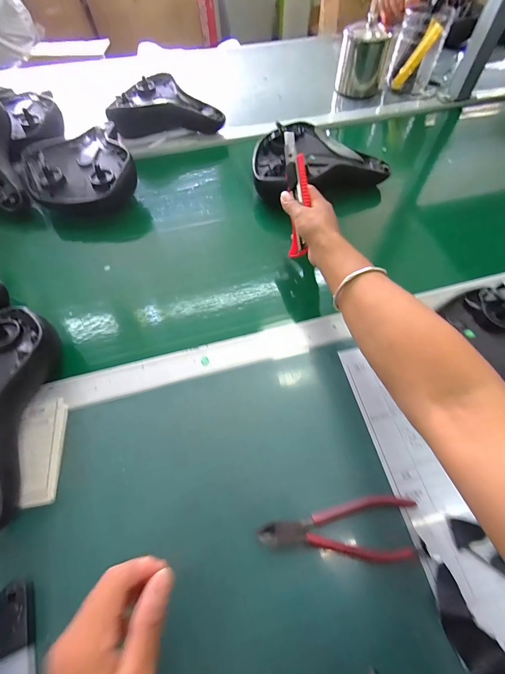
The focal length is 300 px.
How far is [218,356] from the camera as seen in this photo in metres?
0.39

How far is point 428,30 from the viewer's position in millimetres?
699

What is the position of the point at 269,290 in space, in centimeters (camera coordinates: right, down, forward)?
(2.5, -7.1, 45.5)

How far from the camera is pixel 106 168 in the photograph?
0.52m

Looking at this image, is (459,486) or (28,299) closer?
(459,486)

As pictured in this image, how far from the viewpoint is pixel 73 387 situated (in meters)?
0.37

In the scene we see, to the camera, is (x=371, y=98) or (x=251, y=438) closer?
(x=251, y=438)

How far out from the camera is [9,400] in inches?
12.14

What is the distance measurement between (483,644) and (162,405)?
1.275ft

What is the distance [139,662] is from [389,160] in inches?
46.24

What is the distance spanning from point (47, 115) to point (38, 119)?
22 millimetres

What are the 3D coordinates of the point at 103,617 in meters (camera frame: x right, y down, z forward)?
(-0.097, 0.182, 0.194)

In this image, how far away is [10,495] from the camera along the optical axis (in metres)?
0.29

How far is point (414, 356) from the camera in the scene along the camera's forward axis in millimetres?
246

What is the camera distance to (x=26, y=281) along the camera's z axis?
804 millimetres

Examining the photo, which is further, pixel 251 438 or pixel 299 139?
pixel 299 139

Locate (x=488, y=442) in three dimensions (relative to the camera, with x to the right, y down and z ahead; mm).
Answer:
(149, 67, 190)

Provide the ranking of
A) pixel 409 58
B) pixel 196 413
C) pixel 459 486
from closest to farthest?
pixel 459 486 < pixel 196 413 < pixel 409 58

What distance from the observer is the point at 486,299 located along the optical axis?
365mm

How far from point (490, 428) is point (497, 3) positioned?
909 mm

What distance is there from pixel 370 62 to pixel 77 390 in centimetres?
95.8

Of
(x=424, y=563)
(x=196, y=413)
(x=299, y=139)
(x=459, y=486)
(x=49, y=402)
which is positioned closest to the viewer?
(x=459, y=486)

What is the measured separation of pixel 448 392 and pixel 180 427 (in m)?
0.33
